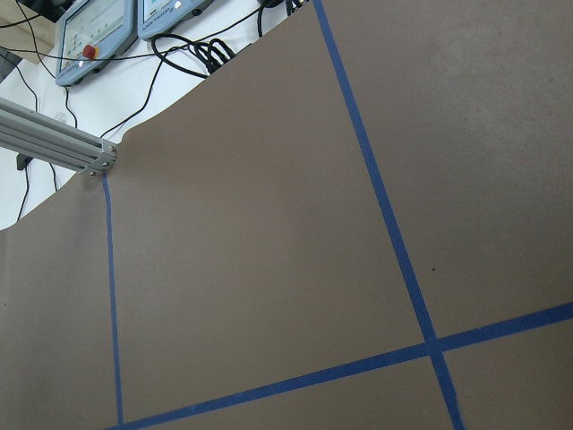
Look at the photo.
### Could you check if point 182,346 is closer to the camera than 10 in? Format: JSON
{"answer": false}

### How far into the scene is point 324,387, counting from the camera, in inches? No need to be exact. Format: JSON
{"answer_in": 14}

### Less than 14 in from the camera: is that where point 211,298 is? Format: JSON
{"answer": false}

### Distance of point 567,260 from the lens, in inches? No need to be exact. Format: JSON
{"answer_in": 11}

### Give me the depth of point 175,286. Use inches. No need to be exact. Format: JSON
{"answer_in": 20}

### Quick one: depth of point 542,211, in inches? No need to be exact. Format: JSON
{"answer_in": 12}

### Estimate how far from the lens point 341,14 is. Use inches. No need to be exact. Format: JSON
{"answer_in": 18}

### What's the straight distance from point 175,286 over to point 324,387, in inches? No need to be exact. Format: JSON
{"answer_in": 9}

